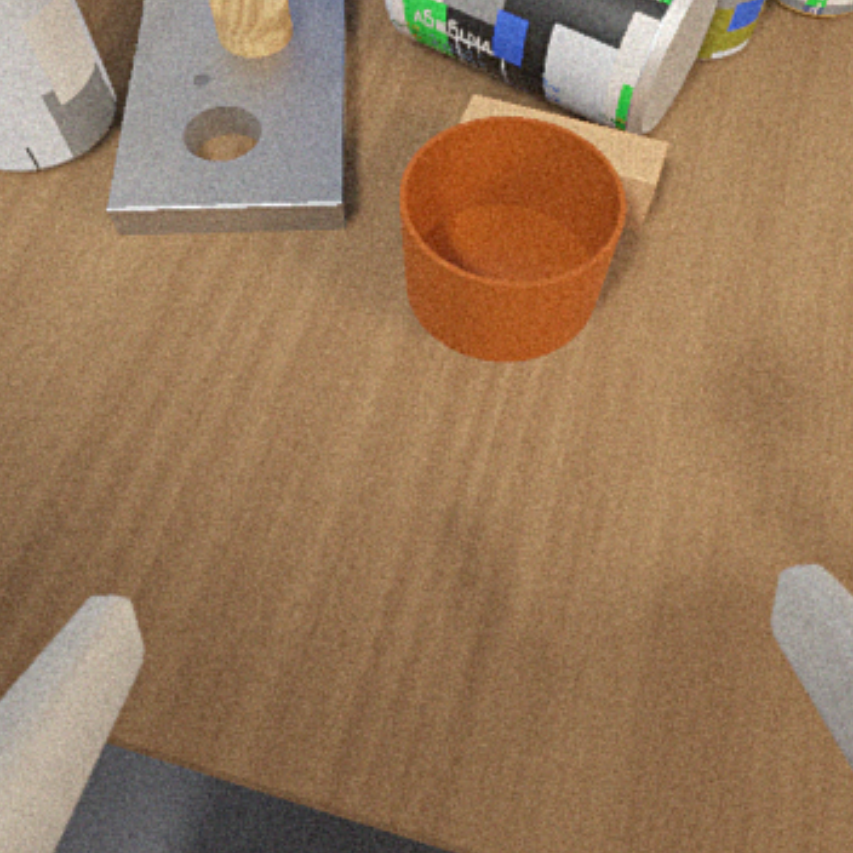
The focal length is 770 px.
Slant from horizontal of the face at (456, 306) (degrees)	89
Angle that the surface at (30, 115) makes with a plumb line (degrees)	0
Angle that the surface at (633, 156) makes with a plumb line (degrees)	90
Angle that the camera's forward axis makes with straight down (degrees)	28
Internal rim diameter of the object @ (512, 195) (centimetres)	7
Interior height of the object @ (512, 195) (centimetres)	4
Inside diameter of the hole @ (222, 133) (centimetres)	3
